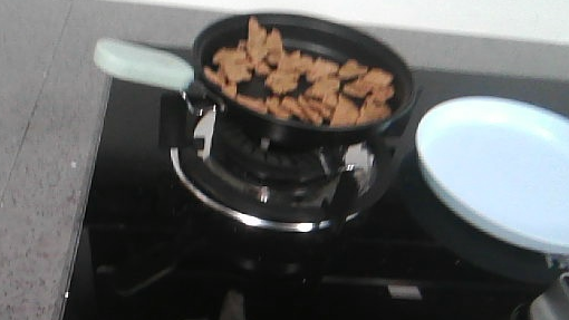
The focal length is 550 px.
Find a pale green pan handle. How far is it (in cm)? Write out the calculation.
Location: (126, 60)
Endpoints: (94, 53), (193, 76)
Apparent size = √((193 - 94)² + (76 - 53)²) = 102 px
True size ≈ 6.2 cm
Depth = focal length · true size / apparent size = 550 · 6.2 / 102 = 33.4 cm
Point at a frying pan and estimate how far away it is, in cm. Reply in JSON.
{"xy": [337, 42], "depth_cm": 45.0}
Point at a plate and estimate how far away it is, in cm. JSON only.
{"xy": [498, 160], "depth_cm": 47.9}
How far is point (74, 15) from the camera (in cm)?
59.5
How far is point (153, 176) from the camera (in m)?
0.427
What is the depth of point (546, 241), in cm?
39.0
